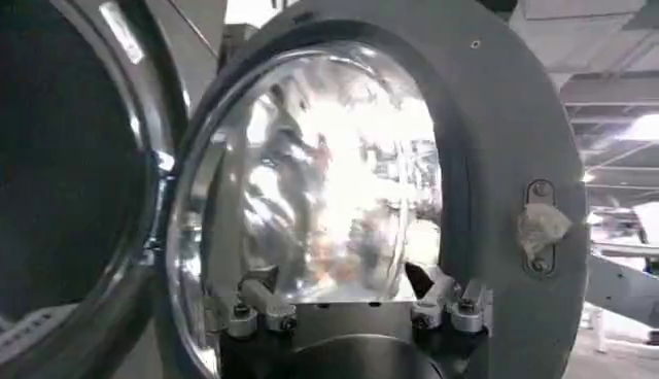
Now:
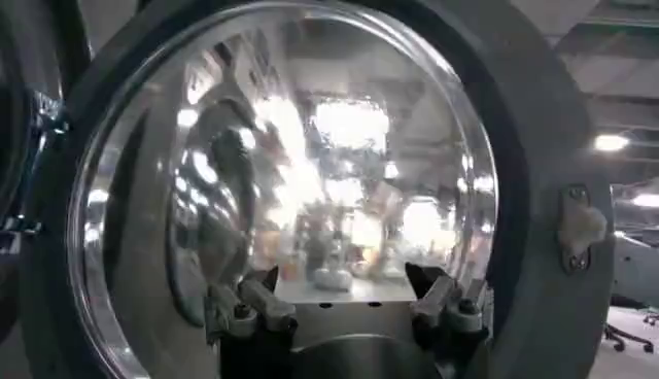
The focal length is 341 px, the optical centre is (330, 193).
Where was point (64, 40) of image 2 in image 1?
[171, 112]
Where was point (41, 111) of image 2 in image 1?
[161, 165]
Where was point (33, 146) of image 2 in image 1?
[156, 190]
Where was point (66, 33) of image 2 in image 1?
[173, 107]
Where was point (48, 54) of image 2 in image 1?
[163, 123]
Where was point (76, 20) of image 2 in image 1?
[178, 96]
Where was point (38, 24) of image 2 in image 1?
[157, 105]
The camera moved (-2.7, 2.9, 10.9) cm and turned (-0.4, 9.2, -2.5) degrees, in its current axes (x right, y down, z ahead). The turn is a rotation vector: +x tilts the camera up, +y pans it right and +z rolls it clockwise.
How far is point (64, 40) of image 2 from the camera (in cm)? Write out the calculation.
In image 1: (171, 112)
Lens distortion: small
With the camera's turn undone = (171, 112) rotated by (0.4, -9.2, 2.5) degrees = (102, 93)
Disparity in y = 93 - 40 = 53 px
Pixels from centre = 93 - 193 = -100 px
Depth = (focal length * move down - pixels from centre * move ahead) / disparity = (341 * 2.9 - (-100) * 10.9) / 53 = (988.9 - (-1090)) / 53 = 2078.9 / 53 = 39.2 cm
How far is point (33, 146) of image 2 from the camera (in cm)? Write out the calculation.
In image 1: (156, 190)
Lens distortion: small
With the camera's turn undone = (156, 190) rotated by (0.4, -9.2, 2.5) degrees = (80, 178)
Disparity in x = 80 - 33 = 47 px
Pixels from centre = 80 - 330 = -250 px
Depth = (focal length * move right - pixels from centre * move ahead) / disparity = (341 * (-2.7) - (-250) * 10.9) / 47 = (-920.7 - (-2725)) / 47 = 1804.3 / 47 = 38.4 cm
